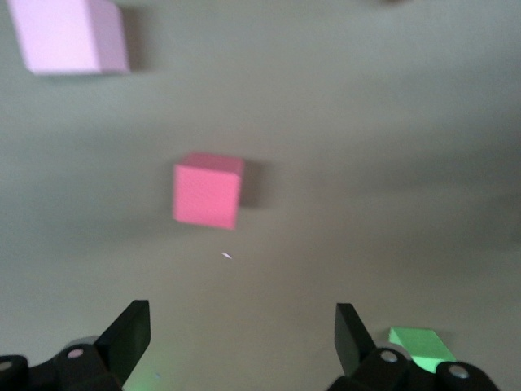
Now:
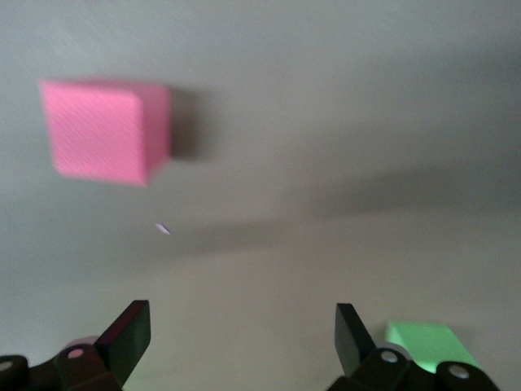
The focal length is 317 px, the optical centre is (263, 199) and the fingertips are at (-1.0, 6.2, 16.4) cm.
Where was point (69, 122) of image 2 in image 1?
[190, 190]
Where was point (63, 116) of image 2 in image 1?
[186, 186]
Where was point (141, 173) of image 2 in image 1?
[231, 223]
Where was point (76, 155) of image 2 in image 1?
[191, 210]
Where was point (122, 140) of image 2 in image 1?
[223, 203]
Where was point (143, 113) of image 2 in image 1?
[238, 185]
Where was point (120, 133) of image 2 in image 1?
[223, 198]
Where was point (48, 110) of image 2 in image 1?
[178, 181]
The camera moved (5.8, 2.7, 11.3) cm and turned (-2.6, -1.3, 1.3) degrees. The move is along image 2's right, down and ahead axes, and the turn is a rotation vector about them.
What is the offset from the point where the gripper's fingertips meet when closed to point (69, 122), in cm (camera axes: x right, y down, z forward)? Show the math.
Match in image 1: (190, 190)
Lens distortion: small
Without the rotation = (190, 190) rotated by (2.6, 1.3, -1.3) degrees = (197, 177)
Shift in x = 197 − 69 = 128 px
Pixels from centre = 197 − 263 = -66 px
Depth = (focal length × move right − pixels from centre × move ahead) / shift = (317 × 5.8 − (-66) × 11.3) / 128 = (1838.6 − (-745.8)) / 128 = 2584.4 / 128 = 20.2 cm
Right of the camera = (x − centre x) × depth / focal length = (69 − 263) × 20.2 / 317 = -12.4 cm
Down from the camera = (y − centre y) × depth / focal length = (122 − 199) × 20.2 / 317 = -4.9 cm
Offset = (right, down, depth) − fingertips = (-12.4, -4.9, 20.2) − (-1.0, 6.2, 16.4) = (-11.4, -11.1, 3.8) cm
Is that point where the fingertips would close? no
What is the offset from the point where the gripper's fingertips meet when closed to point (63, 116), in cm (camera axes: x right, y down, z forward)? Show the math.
Match in image 1: (186, 186)
Lens distortion: small
Without the rotation = (186, 186) rotated by (2.6, 1.3, -1.3) degrees = (193, 173)
Shift in x = 193 − 63 = 130 px
Pixels from centre = 193 − 263 = -70 px
Depth = (focal length × move right − pixels from centre × move ahead) / shift = (317 × 5.8 − (-70) × 11.3) / 130 = (1838.6 − (-791)) / 130 = 2629.6 / 130 = 20.2 cm
Right of the camera ≈ -12.9 cm
Down from the camera ≈ -5.3 cm
Offset = (right, down, depth) − fingertips = (-12.9, -5.3, 20.2) − (-1.0, 6.2, 16.4) = (-11.9, -11.5, 3.8) cm
Is that point where the fingertips would close? no
